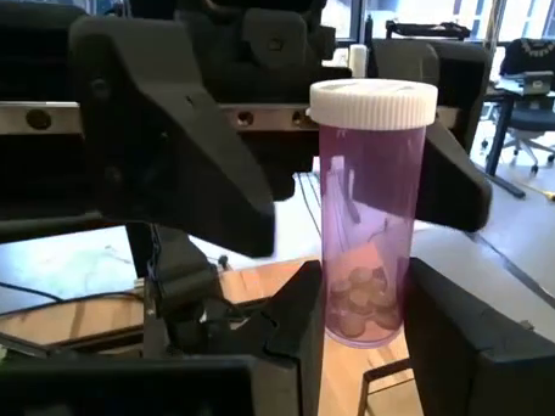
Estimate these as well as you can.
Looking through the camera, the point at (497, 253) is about 2236 mm away.
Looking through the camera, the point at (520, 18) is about 4032 mm away.
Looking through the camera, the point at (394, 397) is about 367 mm away.
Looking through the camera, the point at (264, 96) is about 133 mm away.
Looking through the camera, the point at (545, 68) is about 2851 mm away.
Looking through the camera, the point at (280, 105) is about 133 mm away.
